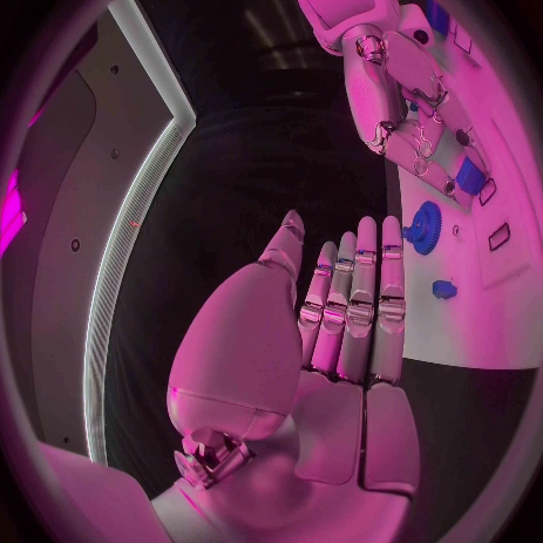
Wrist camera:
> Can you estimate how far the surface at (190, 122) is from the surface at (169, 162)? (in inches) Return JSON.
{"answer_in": 15.3}
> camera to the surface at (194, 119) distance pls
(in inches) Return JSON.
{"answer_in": 45.6}
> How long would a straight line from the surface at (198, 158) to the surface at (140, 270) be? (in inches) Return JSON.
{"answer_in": 29.8}
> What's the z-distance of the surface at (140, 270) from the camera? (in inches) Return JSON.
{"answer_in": 34.8}
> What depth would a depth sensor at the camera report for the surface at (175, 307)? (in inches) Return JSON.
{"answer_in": 28.9}
